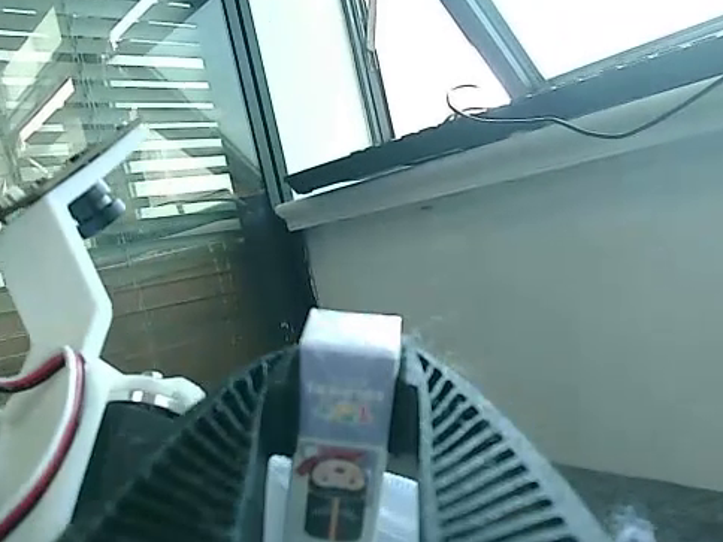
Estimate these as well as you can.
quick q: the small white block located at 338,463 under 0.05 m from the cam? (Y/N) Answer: N
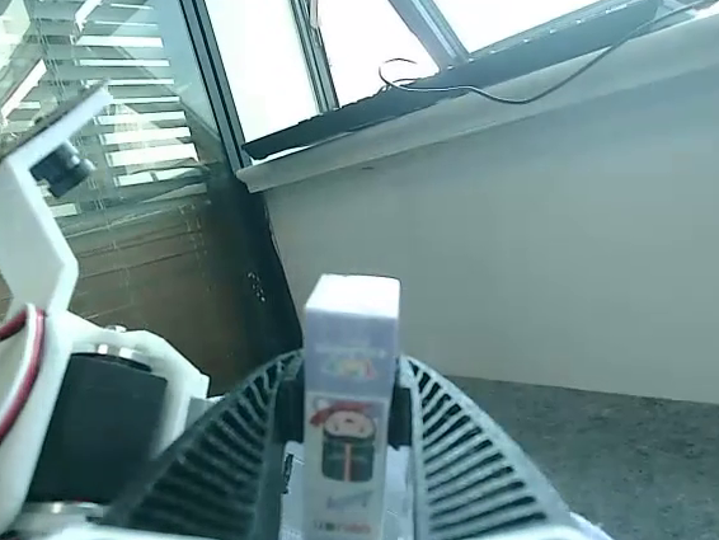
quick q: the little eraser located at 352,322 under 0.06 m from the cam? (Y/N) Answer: N
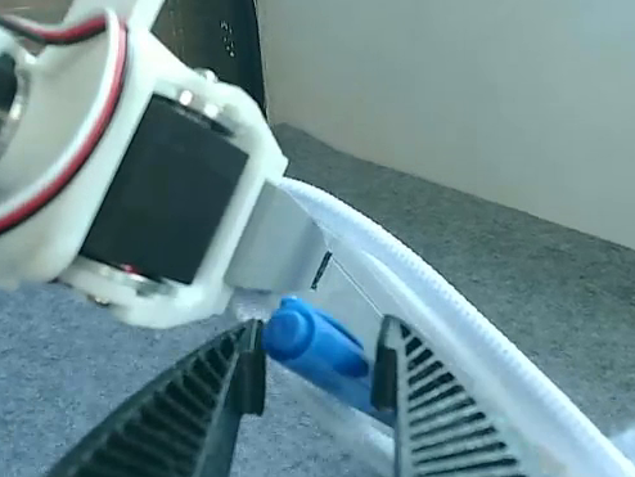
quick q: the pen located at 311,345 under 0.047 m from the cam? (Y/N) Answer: N
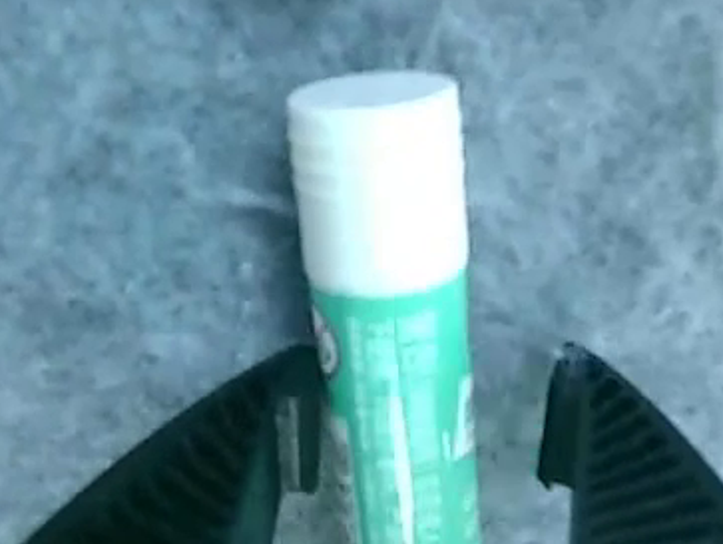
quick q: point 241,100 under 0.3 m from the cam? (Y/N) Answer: Y
